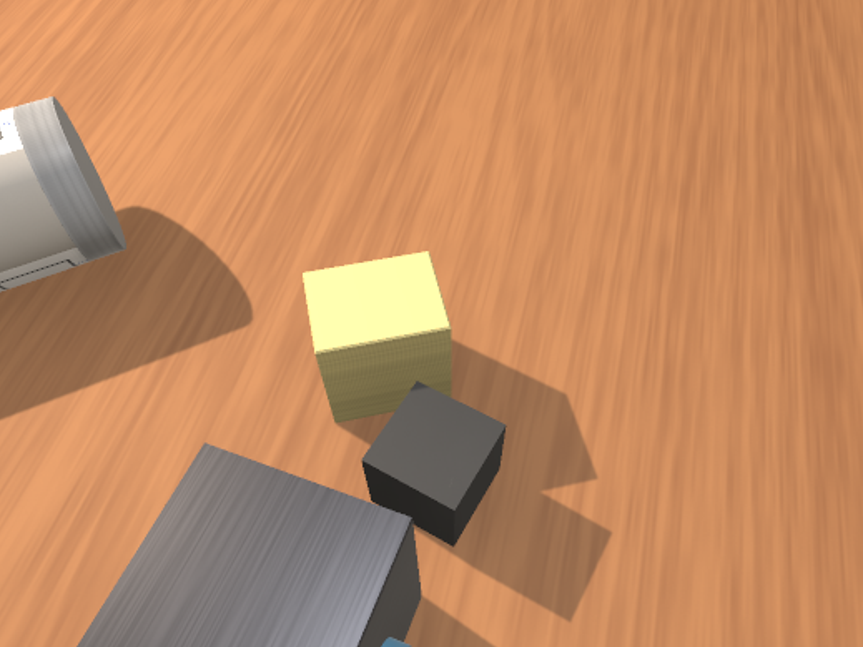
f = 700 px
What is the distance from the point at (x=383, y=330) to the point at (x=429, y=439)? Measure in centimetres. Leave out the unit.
4
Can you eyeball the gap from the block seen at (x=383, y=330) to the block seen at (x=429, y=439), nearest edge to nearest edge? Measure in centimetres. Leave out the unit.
1
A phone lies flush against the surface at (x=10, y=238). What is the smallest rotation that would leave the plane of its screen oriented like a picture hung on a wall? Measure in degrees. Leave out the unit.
14
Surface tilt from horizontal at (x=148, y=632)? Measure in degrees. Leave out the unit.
0
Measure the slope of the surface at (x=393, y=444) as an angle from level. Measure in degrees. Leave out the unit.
0
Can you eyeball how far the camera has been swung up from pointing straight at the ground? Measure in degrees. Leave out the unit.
37
